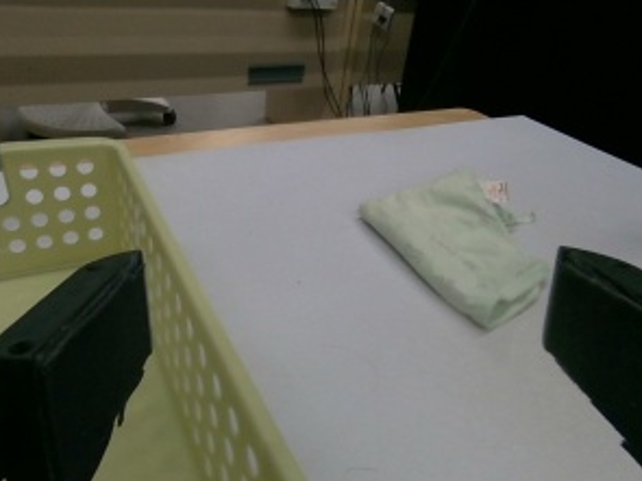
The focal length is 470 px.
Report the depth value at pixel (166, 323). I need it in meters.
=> 0.214
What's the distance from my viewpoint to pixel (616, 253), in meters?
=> 0.409
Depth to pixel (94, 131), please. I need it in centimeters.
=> 164.7
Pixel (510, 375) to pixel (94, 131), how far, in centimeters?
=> 171.4
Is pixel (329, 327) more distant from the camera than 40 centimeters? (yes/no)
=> no
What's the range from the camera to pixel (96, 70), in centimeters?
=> 130.3
